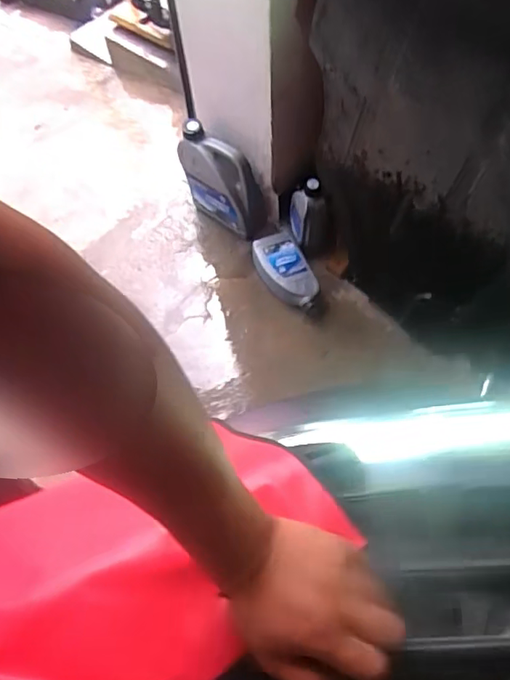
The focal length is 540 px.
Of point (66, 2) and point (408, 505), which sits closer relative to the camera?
point (408, 505)

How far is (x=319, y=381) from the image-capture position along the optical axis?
1.367m

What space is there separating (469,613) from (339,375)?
0.992 meters

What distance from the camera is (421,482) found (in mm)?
442

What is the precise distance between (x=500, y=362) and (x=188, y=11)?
1.143m

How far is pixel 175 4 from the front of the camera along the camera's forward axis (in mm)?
1382

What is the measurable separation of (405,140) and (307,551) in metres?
0.904

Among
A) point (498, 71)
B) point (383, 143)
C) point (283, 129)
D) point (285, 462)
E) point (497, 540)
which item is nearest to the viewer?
point (497, 540)

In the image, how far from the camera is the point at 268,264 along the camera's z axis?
1410mm

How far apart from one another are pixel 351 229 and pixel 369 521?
0.987 metres

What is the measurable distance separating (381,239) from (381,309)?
190mm

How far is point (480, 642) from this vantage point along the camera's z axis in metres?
0.370

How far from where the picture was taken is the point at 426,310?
1.273m

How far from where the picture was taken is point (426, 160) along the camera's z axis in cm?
105.5

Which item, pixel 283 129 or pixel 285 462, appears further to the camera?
pixel 283 129

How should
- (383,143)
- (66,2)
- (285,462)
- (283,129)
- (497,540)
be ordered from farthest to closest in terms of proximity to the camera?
(66,2), (283,129), (383,143), (285,462), (497,540)

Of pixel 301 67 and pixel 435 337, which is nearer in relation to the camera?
pixel 301 67

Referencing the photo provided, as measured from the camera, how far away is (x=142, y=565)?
420mm

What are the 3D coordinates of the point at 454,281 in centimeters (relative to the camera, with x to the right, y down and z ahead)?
(45.7, -13.2, 120.6)

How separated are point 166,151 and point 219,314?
936 mm

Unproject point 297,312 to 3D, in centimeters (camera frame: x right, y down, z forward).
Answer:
(11.6, -7.0, 142.5)

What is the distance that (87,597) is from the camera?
410mm

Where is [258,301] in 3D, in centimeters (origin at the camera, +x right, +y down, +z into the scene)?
(1.2, -10.2, 145.1)
